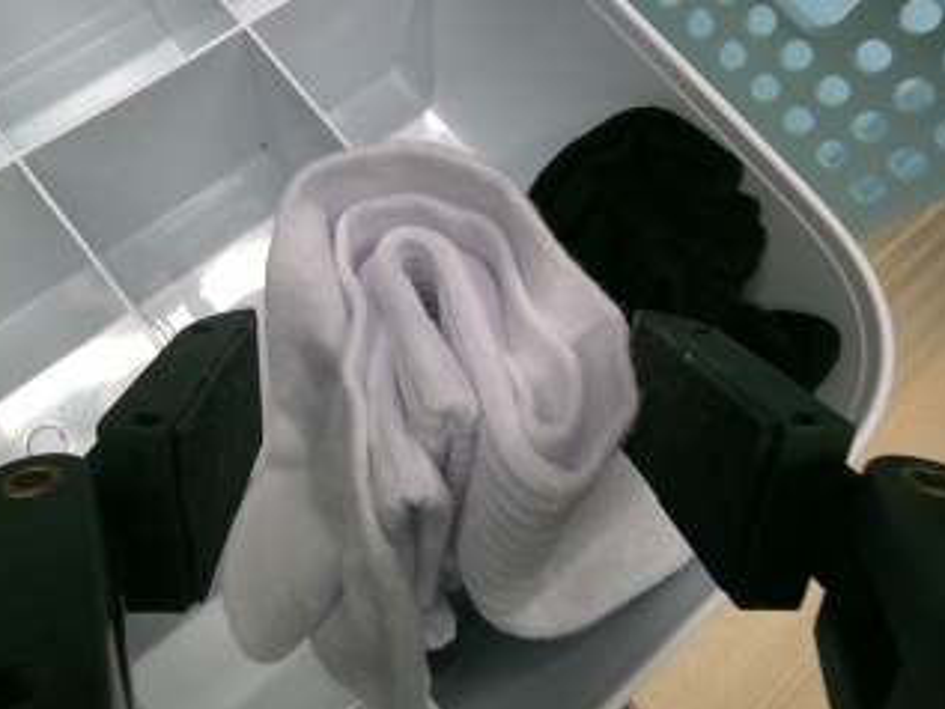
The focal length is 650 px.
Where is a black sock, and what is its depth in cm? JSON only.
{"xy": [666, 210], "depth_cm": 13.8}
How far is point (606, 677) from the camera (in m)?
0.111
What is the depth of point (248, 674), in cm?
17.1
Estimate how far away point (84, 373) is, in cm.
18.5
